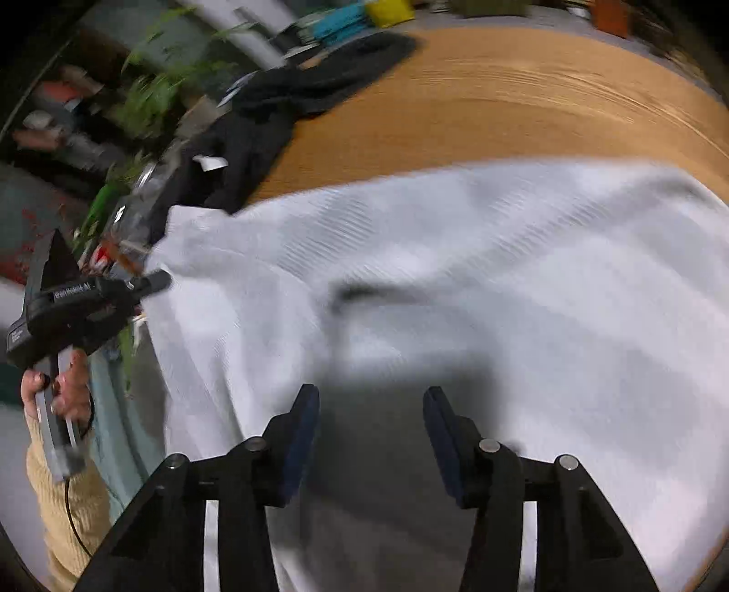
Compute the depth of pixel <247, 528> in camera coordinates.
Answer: 4.1 cm
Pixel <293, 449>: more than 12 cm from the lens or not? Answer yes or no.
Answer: no
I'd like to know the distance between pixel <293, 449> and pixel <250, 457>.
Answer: 1.4 cm
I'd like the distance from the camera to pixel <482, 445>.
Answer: 7.1 cm
